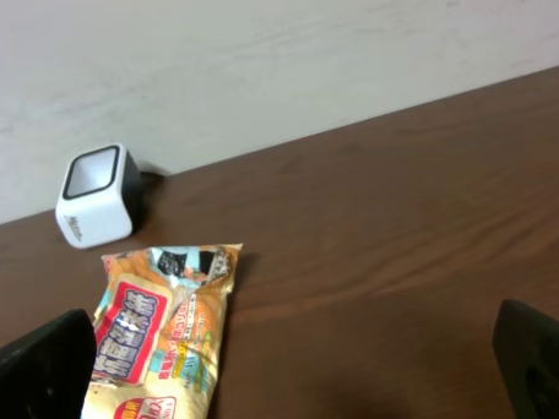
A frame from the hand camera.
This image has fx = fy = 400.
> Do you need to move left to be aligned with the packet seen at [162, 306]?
yep
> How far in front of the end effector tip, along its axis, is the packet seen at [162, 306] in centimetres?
17.6 centimetres
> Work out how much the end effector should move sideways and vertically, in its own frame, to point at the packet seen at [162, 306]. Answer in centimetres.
left: 9.8 centimetres, down: 13.8 centimetres
